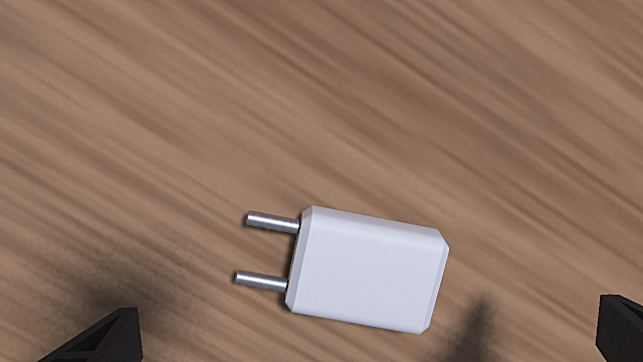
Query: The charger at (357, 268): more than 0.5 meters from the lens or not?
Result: No
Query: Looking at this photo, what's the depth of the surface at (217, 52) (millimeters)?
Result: 189 millimeters
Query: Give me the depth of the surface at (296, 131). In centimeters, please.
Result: 19.6 centimeters
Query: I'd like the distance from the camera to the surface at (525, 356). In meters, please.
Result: 0.216 meters
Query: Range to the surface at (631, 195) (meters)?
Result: 0.203 meters
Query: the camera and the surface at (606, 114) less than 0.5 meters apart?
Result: Yes
